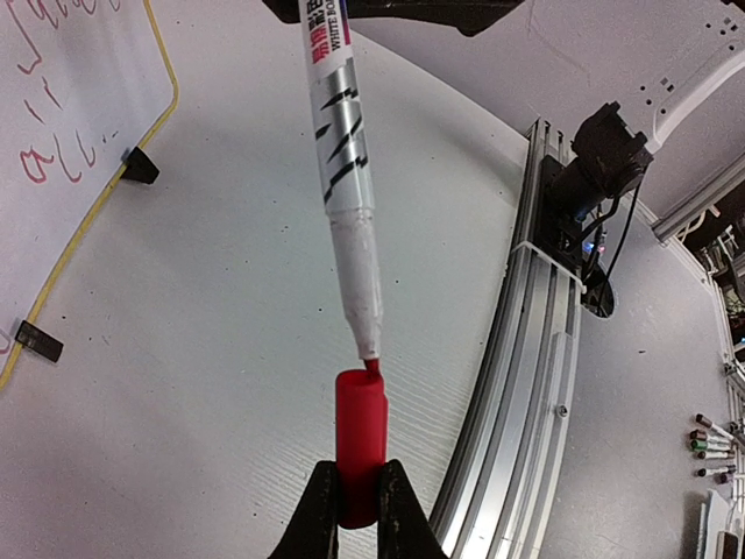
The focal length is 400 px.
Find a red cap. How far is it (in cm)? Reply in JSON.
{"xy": [359, 420], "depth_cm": 8.1}
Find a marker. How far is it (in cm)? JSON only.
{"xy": [339, 140], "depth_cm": 7.2}
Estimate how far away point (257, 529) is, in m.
0.197
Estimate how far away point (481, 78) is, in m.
0.565
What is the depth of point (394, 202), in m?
0.375
